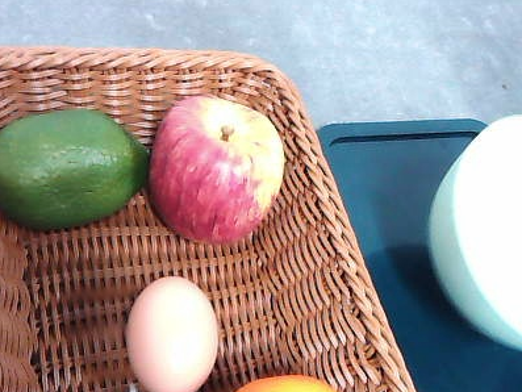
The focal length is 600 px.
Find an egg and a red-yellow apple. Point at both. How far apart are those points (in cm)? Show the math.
Egg: at (172, 324), depth ≈ 27.9 cm
Red-yellow apple: at (218, 154), depth ≈ 29.2 cm
Gap in the image plane ≈ 8.5 cm
Depth gap = 29.2 - 27.9 = 1.3 cm
Straight-line distance = sqrt(gap in the image plane^2 + depth gap^2) = sqrt(8.5^2 + 1.3^2) = 8.6 cm
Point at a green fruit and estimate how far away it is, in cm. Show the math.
Pixel: (63, 167)
Opposite edges: (52, 111), (71, 226)
Size in the image = sqrt((71 - 52)^2 + (226 - 111)^2) = 117 px
True size ≈ 5.6 cm
Depth = focal length * true size / size in the image = 600 * 5.6 / 117 = 28.7 cm
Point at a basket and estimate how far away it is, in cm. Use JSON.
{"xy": [32, 304], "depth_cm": 30.6}
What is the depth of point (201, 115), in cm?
30.5
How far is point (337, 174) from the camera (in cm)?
41.3
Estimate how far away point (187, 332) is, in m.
0.279
